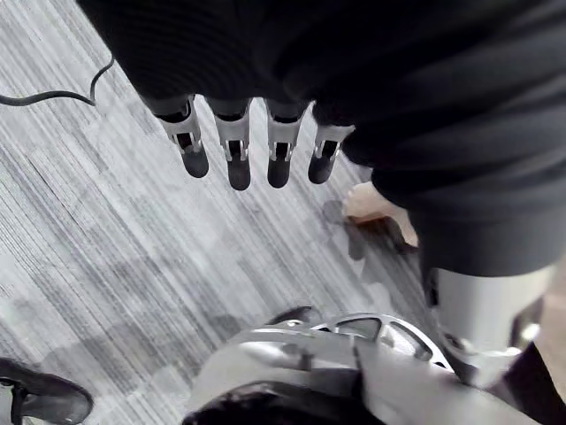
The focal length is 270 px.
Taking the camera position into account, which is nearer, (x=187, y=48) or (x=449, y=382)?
(x=187, y=48)

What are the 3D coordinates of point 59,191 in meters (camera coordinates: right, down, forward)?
(-0.419, -0.053, 0.486)

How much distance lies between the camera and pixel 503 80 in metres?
0.04

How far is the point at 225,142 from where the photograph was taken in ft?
0.53

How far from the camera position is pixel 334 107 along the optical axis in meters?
0.06

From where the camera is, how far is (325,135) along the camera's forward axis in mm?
150

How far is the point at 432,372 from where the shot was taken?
11.4cm

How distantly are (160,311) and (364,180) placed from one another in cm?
52.2

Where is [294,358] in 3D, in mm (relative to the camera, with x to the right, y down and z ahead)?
(2, 81, 157)

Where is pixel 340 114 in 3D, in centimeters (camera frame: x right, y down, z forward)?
(1.2, -2.5, 6.3)

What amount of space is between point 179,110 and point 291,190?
479mm

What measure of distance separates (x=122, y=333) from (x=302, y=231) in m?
0.39

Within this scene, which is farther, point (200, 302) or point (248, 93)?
point (200, 302)

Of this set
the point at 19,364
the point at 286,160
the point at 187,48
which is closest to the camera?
the point at 187,48

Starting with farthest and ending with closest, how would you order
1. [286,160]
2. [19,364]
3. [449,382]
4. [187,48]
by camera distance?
[19,364] > [286,160] > [449,382] > [187,48]

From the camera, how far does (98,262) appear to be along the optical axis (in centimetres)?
49.4

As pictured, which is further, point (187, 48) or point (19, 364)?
point (19, 364)

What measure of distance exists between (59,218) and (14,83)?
26.0cm

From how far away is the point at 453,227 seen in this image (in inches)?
2.43

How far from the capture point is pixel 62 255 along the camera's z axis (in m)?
0.48

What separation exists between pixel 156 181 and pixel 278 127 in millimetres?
455

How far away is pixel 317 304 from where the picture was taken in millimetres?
579

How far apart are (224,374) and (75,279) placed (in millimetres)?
460
